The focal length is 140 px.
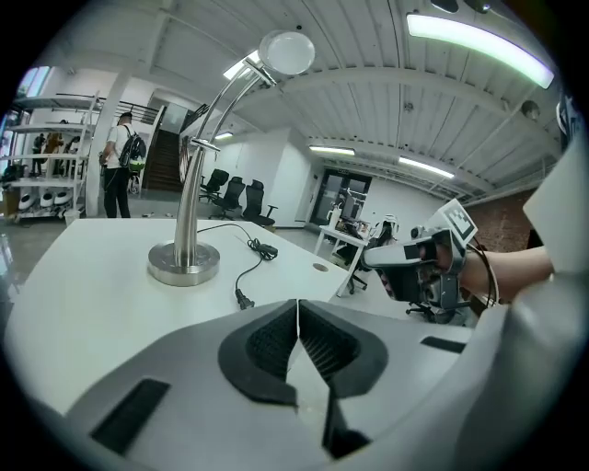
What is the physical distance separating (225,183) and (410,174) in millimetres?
5657

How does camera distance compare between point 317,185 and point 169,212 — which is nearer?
point 169,212

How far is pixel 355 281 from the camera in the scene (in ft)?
7.32

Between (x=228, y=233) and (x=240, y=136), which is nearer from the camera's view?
(x=228, y=233)

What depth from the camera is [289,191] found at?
4.01m

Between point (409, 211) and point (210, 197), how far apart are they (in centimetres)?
610.2

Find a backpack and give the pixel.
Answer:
[135, 147]

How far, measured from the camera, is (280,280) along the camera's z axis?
0.36 m

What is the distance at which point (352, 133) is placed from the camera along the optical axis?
2710mm

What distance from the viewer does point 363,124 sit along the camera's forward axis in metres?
2.22

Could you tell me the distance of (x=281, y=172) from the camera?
344.9cm

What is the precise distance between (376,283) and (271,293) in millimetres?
2749

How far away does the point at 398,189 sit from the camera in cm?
373.6

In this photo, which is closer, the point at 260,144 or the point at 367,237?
the point at 367,237

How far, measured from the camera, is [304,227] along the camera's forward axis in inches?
211.80

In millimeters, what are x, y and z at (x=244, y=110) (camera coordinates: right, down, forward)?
(-1271, -3019, 2651)

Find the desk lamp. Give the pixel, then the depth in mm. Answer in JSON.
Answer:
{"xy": [189, 184], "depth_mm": 212}

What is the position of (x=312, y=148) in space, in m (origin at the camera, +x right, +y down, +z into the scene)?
(0.435, -2.202, 3.284)

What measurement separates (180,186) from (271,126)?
3.65 meters
